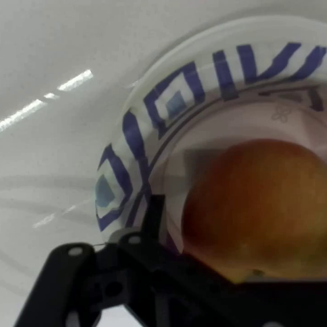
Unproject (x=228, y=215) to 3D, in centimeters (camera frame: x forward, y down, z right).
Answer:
(13.7, 2.2, 2.7)

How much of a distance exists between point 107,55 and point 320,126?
10.9 centimetres

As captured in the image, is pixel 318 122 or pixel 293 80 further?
pixel 318 122

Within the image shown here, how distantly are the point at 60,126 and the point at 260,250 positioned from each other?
0.376 feet

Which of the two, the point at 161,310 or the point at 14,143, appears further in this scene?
the point at 14,143

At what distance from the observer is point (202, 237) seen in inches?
5.64

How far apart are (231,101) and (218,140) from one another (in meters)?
0.021

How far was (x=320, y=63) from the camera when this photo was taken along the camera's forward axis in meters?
0.118

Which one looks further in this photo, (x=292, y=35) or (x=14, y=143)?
(x=14, y=143)

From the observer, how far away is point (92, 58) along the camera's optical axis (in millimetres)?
158

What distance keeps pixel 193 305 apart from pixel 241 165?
73mm

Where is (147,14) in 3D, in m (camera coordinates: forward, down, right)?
(0.147, -0.065, -0.007)

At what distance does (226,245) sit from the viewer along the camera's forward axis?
0.137 m

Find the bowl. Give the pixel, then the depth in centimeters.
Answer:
(173, 102), 12.7 centimeters

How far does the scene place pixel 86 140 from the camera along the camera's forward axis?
0.582 feet

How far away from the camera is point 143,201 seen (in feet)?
0.525

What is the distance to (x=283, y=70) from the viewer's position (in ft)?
0.387

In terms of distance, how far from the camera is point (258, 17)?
0.468 feet
